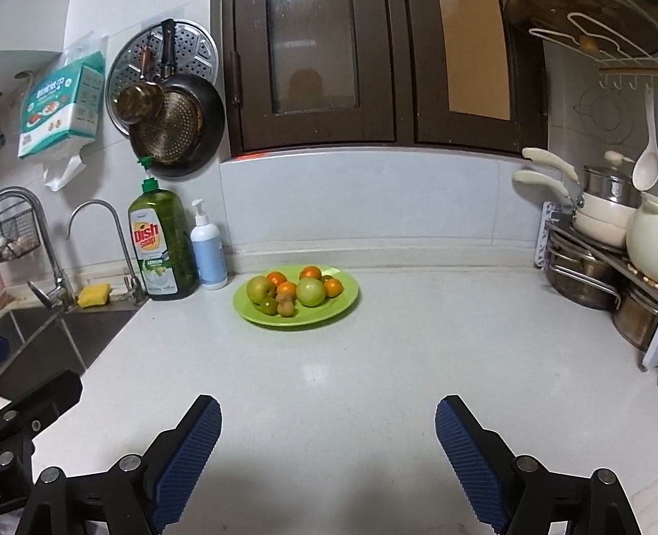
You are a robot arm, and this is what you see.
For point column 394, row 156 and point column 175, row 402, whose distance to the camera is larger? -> point column 394, row 156
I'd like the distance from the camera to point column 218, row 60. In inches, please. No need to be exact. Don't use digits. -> twenty inches
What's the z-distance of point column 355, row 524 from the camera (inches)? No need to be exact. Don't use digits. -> eight inches
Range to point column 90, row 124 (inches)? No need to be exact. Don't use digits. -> twenty inches
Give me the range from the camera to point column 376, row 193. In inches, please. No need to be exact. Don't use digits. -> twenty-five inches
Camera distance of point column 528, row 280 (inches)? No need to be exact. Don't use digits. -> twenty-four inches
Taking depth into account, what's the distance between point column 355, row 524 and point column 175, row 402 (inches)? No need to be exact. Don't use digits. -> ten inches
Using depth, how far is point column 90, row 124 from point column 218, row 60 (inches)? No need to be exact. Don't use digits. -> thirteen inches
